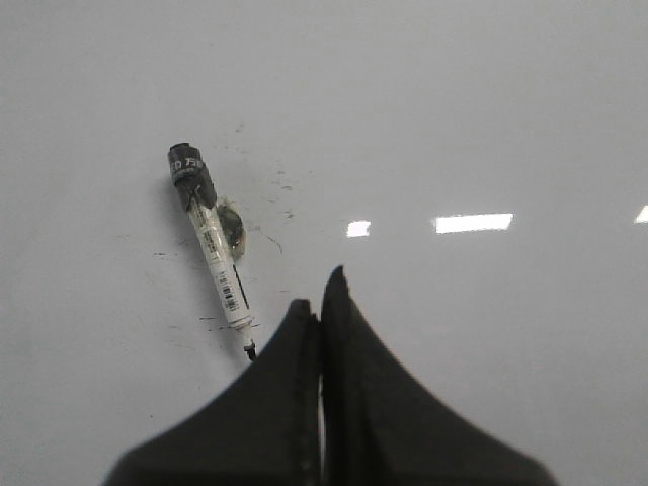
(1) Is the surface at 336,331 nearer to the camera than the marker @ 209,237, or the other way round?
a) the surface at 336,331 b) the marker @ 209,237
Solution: a)
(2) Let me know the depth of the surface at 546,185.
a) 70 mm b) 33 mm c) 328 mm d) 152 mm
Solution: c)
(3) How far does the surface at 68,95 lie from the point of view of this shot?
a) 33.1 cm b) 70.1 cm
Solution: a)
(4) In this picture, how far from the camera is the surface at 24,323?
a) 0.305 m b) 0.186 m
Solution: a)
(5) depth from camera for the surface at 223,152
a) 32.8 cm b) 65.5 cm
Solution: a)
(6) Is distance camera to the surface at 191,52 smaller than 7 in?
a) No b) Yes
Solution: a)
